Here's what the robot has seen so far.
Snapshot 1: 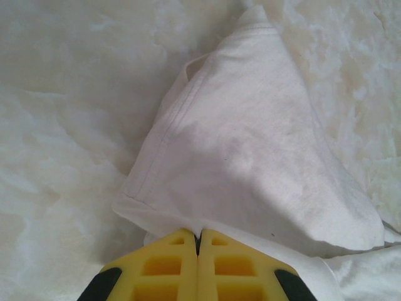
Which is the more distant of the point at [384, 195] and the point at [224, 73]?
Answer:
the point at [384, 195]
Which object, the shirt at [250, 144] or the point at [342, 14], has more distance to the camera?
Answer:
the point at [342, 14]
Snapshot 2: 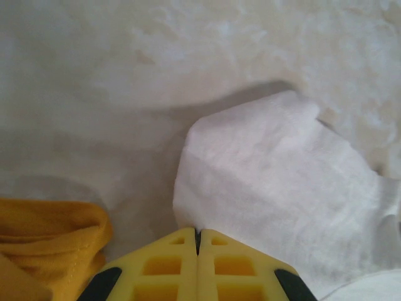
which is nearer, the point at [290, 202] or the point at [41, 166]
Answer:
the point at [41, 166]
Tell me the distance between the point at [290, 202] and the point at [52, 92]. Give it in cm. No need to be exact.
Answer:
around 15 centimeters
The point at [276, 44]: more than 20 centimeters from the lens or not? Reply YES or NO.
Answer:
NO
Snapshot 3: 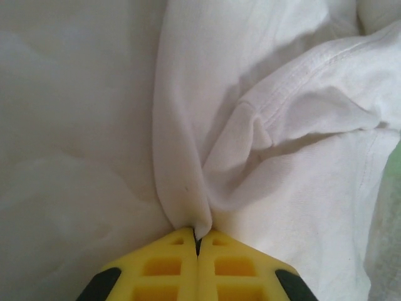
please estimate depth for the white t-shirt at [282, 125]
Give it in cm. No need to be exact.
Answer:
around 12 centimeters
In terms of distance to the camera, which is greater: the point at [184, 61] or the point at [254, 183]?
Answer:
the point at [254, 183]
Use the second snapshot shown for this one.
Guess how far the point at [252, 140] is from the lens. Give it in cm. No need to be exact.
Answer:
around 14 centimeters
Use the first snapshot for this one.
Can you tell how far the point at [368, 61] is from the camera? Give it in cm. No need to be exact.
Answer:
around 30 centimeters
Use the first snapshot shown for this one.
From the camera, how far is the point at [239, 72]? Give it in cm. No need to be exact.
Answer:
around 19 centimeters
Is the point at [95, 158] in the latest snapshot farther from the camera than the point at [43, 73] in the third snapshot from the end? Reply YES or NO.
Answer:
NO
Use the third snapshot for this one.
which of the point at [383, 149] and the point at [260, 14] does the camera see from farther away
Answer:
the point at [383, 149]
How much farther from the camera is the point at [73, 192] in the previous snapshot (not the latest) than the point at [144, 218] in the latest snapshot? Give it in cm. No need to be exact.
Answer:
4 centimeters
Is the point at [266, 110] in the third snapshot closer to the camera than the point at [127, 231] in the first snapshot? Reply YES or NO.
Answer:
YES
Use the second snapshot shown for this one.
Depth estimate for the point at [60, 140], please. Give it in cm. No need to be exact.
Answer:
around 12 centimeters
